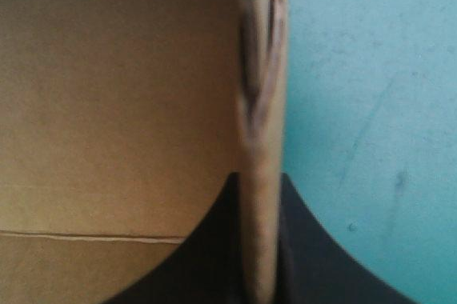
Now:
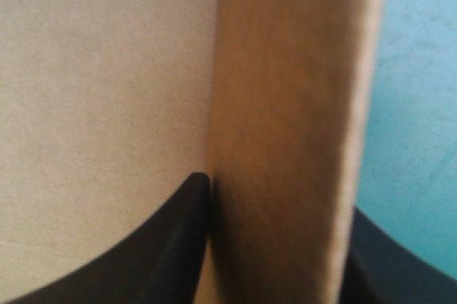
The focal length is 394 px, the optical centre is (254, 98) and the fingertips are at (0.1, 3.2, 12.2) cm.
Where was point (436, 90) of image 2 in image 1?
[350, 81]
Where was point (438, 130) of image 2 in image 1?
[356, 109]
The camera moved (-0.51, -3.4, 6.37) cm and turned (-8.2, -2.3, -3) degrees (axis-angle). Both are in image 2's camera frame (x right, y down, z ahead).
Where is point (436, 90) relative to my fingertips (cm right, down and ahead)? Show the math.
In image 1: (350, 81)
Lens distortion: small
With the camera's turn undone = (350, 81) rotated by (8.2, 2.3, 3) degrees = (371, 29)
Disparity in x = 371 − 436 = -65 px
Pixels from centre = 371 − 254 = 117 px
Depth = (focal length × move right − pixels from centre × move ahead) ÷ disparity = (394 × (-0.51) − 117 × 6.37) ÷ (-65) = (-200.94 − 745.29) ÷ (-65) = -946.23 ÷ (-65) = 14.6 cm
Right of the camera = (x − centre x) × depth ÷ focal length = (436 − 254) × 14.6 ÷ 394 = 6.7 cm
Down from the camera = (y − centre y) × depth ÷ focal length = (90 − 98) × 14.6 ÷ 394 = -0.3 cm
From the fingertips = (right, down, depth) − fingertips = (6.7, -0.3, 14.6) − (0.1, 3.2, 12.2) = (6.6, -3.5, 2.4) cm
Is that point where the fingertips would close? no
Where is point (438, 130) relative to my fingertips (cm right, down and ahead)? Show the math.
In image 1: (356, 109)
Lens distortion: small
With the camera's turn undone = (356, 109) rotated by (8.2, 2.3, 3) degrees = (374, 58)
Disparity in y = 58 − 130 = -72 px
Pixels from centre = 58 − 98 = -40 px
Depth = (focal length × move down − pixels from centre × move ahead) ÷ disparity = (394 × (-3.4) − (-40) × 6.37) ÷ (-72) = (-1339.6 − (-254.8)) ÷ (-72) = -1084.8 ÷ (-72) = 15.1 cm
Right of the camera = (x − centre x) × depth ÷ focal length = (438 − 254) × 15.1 ÷ 394 = 7.1 cm
Down from the camera = (y − centre y) × depth ÷ focal length = (130 − 98) × 15.1 ÷ 394 = 1.2 cm
From the fingertips = (right, down, depth) − fingertips = (7.1, 1.2, 15.1) − (0.1, 3.2, 12.2) = (7.0, -2.0, 2.9) cm
Is that point where the fingertips would close? no
